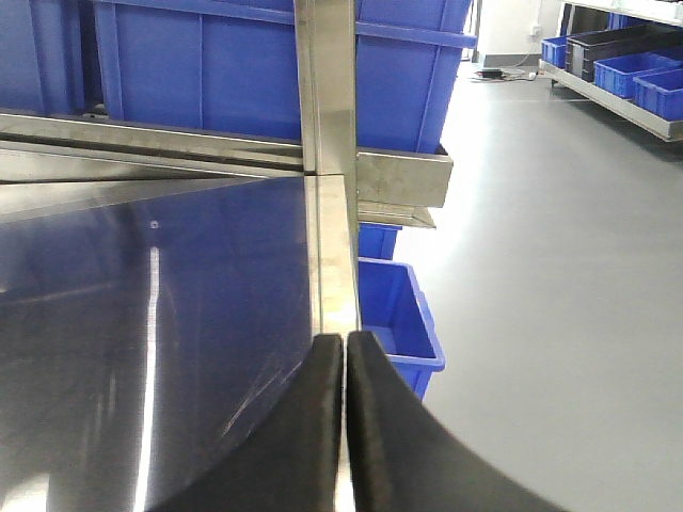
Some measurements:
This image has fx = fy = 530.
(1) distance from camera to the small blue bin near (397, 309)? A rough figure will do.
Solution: 125 cm or so.
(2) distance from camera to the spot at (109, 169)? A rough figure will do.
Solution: 64 cm or so.
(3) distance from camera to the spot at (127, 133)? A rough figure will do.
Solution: 66 cm or so.
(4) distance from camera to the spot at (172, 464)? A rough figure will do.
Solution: 28 cm or so.
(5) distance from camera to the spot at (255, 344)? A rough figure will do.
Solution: 36 cm or so.
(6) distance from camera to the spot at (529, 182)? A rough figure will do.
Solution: 263 cm or so.
